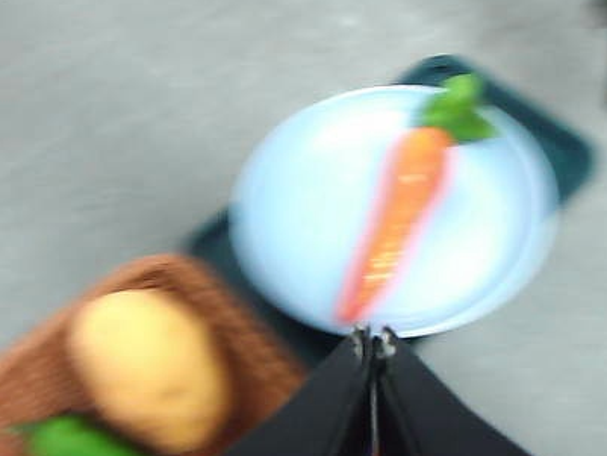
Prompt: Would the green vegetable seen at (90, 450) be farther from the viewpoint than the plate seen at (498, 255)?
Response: No

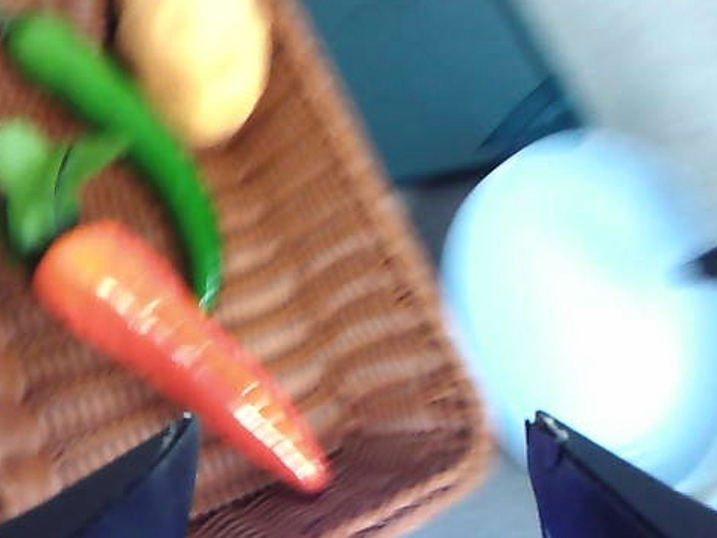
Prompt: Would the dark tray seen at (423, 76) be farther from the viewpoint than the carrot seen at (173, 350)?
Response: Yes

